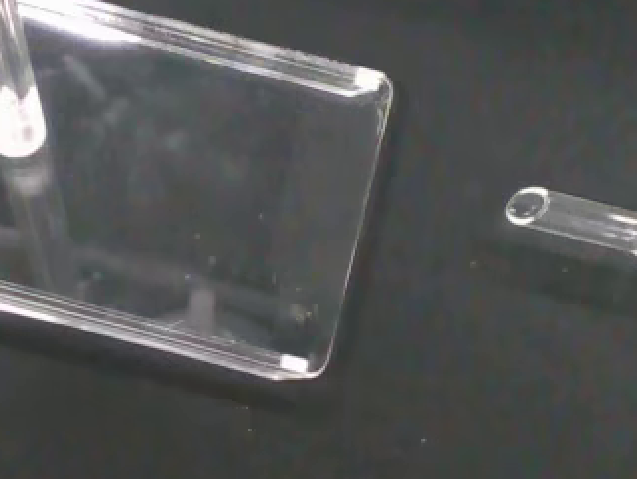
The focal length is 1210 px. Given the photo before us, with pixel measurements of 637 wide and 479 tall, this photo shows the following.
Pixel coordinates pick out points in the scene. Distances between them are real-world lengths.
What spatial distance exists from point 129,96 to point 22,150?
35mm

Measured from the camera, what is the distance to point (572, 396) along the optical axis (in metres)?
0.330

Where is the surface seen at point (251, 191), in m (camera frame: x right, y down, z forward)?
(-0.019, -0.014, 0.343)

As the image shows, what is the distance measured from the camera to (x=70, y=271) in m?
0.328

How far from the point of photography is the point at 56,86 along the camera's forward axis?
13.75 inches

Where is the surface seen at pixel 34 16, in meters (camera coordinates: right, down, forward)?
(-0.084, -0.066, 0.358)

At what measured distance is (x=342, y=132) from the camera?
35.4cm

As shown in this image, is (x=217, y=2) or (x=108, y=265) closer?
(x=108, y=265)

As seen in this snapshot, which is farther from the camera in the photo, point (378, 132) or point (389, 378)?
point (378, 132)

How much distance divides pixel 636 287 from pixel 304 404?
10.1cm

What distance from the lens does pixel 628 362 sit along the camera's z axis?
33.6 cm

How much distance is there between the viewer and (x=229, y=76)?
357mm

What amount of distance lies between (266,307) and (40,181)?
2.86 inches

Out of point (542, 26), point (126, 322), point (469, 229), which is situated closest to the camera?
point (126, 322)

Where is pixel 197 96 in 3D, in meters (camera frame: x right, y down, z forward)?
(-0.035, -0.042, 0.353)

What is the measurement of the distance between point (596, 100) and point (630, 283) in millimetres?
59

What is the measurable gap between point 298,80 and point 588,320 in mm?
108

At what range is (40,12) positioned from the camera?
1.177 feet

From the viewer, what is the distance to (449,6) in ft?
1.236

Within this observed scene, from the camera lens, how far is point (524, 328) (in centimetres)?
33.7

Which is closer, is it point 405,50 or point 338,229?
point 338,229

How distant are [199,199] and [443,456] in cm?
9.8

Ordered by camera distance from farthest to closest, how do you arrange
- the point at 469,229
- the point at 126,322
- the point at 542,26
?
the point at 542,26 → the point at 469,229 → the point at 126,322
